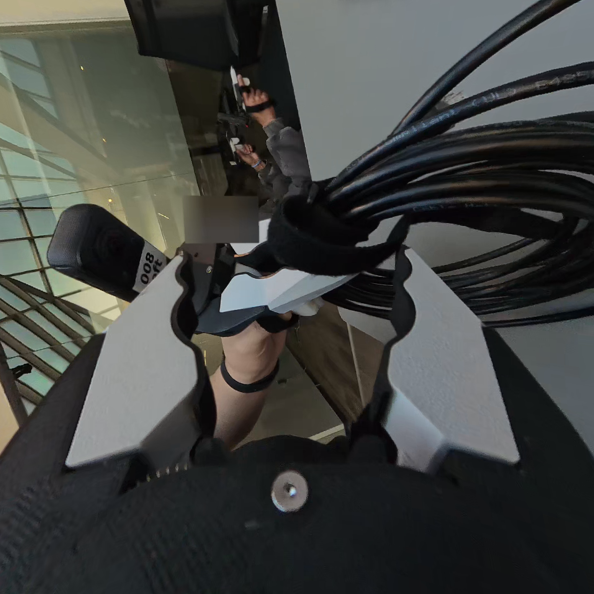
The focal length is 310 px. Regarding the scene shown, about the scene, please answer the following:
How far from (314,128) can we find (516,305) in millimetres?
454

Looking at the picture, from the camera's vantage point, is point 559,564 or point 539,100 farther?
point 539,100

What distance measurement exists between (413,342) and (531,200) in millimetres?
73

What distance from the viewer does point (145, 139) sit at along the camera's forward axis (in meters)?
2.011

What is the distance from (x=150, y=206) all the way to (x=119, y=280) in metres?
2.204

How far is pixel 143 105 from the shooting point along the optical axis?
196.9cm

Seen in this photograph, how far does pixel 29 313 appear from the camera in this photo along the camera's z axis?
298.2 centimetres

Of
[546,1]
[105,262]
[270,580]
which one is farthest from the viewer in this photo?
[105,262]

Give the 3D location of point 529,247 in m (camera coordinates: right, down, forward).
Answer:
(0.172, -0.038, 0.228)

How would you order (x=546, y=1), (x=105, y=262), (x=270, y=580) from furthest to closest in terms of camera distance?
(x=105, y=262) → (x=546, y=1) → (x=270, y=580)

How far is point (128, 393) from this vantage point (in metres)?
0.072

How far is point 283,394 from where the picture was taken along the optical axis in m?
4.295

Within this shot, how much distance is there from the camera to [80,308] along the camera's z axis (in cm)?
304.4

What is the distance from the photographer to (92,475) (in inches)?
2.30

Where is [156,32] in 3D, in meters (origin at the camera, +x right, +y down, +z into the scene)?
(-0.608, -1.149, 1.251)

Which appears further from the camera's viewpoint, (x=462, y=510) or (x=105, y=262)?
(x=105, y=262)

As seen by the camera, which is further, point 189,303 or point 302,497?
point 189,303

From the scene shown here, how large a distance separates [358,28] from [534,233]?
1.119 feet

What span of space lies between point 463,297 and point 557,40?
16.3cm

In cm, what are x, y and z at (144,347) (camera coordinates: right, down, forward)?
(-4.1, 1.3, 8.3)

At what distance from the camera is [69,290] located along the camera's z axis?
2.883 metres

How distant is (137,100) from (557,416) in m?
2.566

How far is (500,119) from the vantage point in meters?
0.221
